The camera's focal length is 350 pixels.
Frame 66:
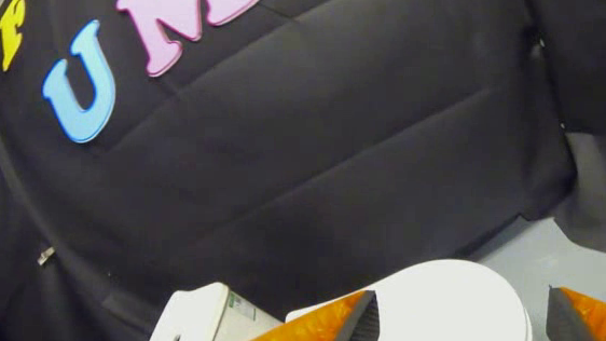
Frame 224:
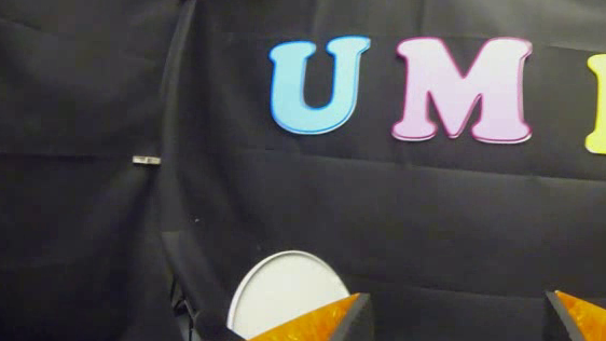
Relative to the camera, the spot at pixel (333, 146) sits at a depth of 38.4 inches.
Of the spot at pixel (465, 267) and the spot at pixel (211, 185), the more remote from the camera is the spot at pixel (211, 185).
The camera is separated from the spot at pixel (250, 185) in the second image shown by 44.7 inches.
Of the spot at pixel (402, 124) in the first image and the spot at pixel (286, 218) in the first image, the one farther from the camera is the spot at pixel (286, 218) in the first image.
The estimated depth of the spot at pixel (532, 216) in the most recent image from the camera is 28.0 inches.
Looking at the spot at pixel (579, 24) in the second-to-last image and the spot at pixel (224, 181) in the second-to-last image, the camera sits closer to the spot at pixel (579, 24) in the second-to-last image.
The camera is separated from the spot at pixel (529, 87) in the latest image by 27.6 inches.
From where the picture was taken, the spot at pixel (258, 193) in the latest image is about 44.2 inches away.
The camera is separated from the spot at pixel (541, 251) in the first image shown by 28.8 inches.
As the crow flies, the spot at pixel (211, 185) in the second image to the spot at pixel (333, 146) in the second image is 19.9 inches.
